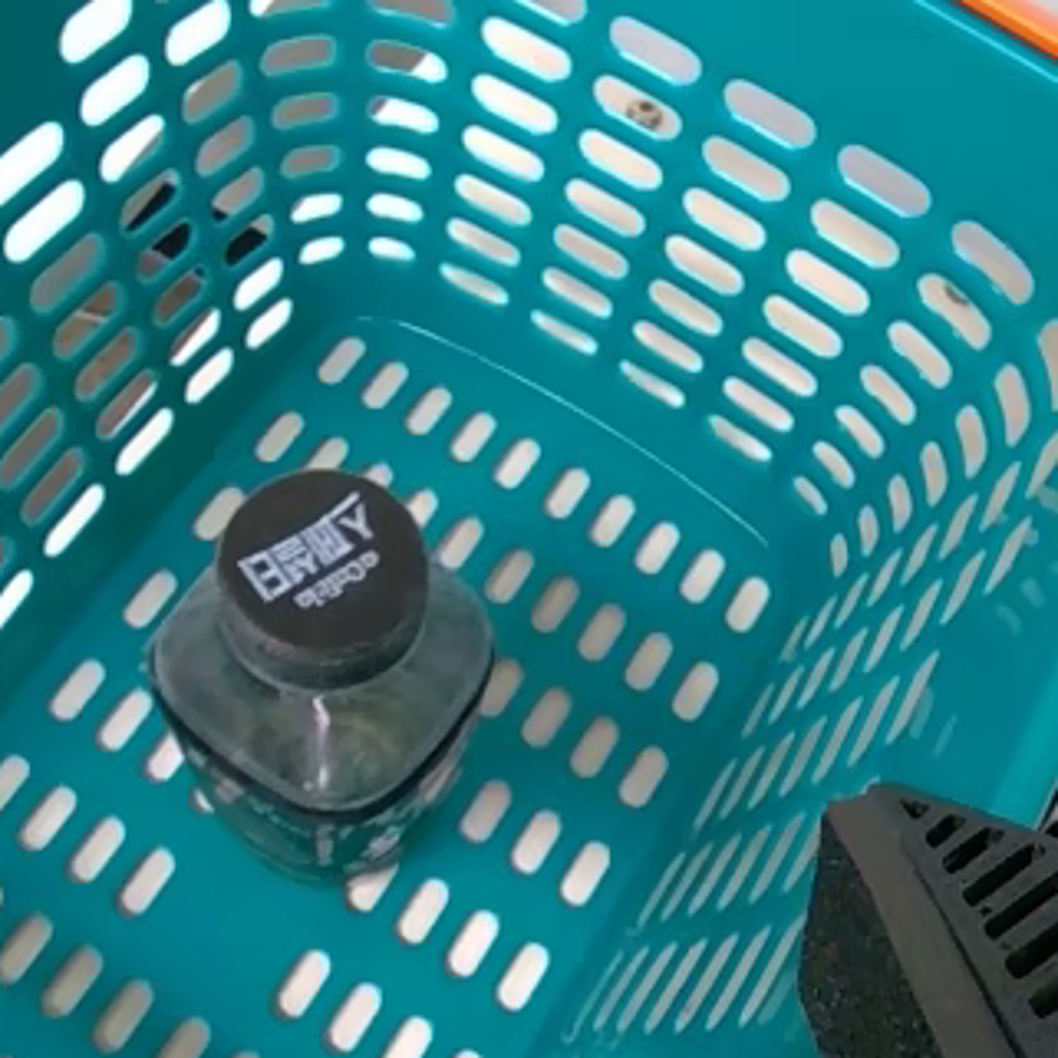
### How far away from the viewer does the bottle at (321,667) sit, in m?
0.238 meters

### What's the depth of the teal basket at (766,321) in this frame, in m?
0.376 meters

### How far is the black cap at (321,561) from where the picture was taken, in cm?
24.0 centimeters

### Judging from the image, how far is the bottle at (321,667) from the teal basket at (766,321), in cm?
20.8 centimeters

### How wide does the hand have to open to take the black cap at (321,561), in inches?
1.5 inches

